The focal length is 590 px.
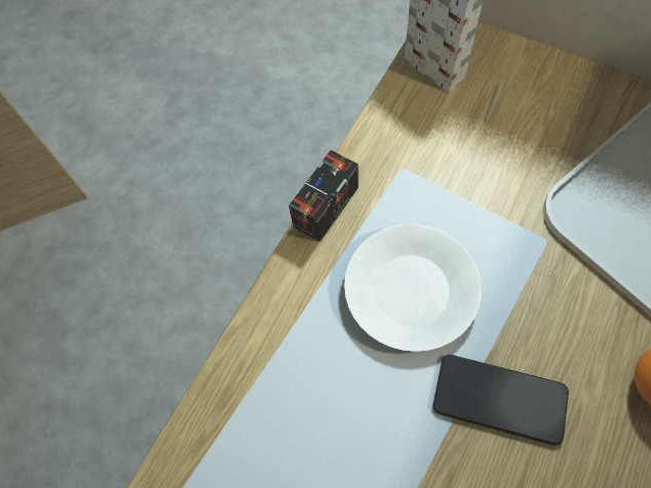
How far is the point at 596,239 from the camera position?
2.537ft

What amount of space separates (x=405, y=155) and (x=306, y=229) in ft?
0.621

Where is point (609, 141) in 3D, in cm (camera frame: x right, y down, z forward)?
(40.2, -14.5, 82.6)

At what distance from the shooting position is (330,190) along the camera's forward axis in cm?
75.9

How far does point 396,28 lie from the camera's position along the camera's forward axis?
2200mm

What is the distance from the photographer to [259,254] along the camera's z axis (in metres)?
1.823

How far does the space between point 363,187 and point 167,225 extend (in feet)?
3.918

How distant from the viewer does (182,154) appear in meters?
2.002

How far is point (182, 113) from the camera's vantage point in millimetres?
2077

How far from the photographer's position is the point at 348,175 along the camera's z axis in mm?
768

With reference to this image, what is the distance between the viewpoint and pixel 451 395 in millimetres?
690

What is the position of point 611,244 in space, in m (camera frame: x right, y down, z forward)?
(0.377, 0.001, 0.769)

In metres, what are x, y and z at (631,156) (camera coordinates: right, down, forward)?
(0.432, -0.124, 0.826)

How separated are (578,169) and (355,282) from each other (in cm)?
35.2

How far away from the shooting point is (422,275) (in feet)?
2.503
